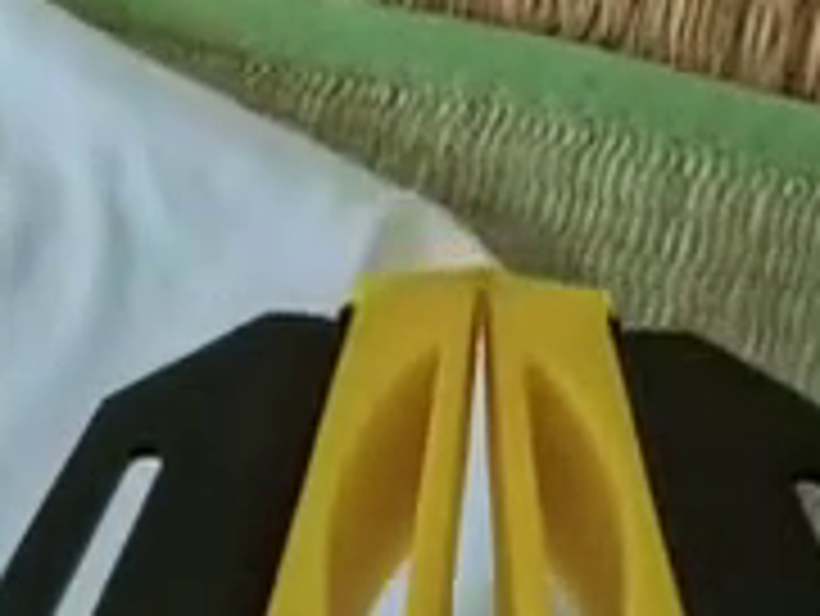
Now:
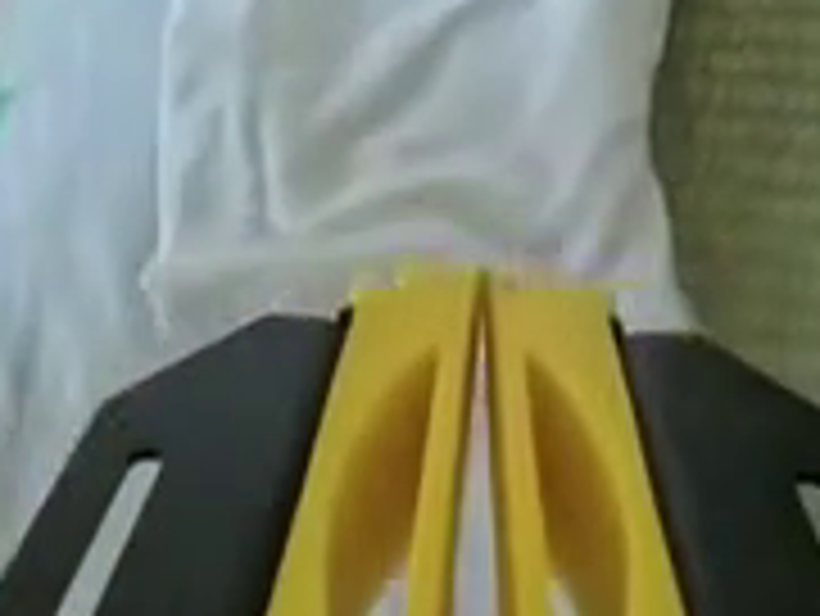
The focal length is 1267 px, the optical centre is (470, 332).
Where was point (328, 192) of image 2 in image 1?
out of view
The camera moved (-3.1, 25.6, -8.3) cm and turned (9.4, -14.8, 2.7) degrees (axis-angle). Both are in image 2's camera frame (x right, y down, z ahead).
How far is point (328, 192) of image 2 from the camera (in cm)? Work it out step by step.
In image 1: out of view, so can't triangulate
Depth by eye ≈ 25.0 cm
